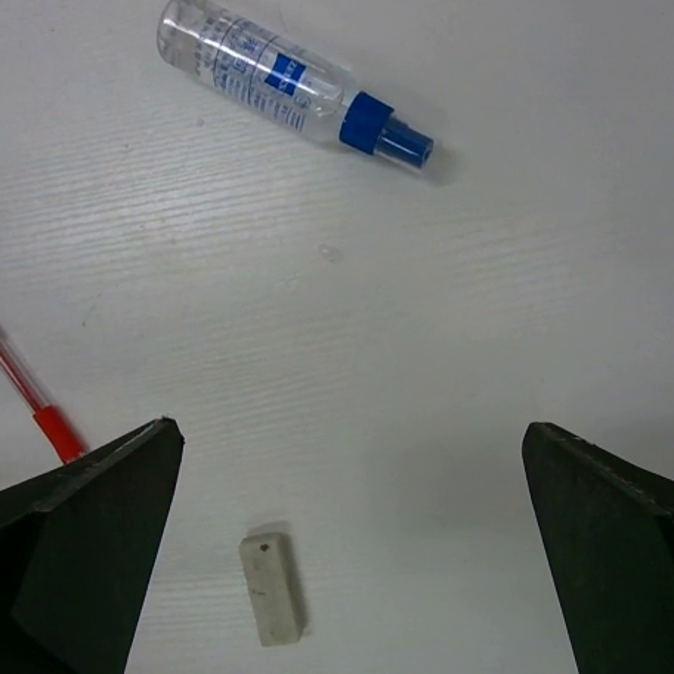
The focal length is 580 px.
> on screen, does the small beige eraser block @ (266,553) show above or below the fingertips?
The small beige eraser block @ (266,553) appears below the fingertips in the photo.
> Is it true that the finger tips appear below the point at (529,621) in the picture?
No.
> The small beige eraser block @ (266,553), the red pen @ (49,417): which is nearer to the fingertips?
The hand is nearer to either the small beige eraser block @ (266,553) or the red pen @ (49,417), and that one is the small beige eraser block.
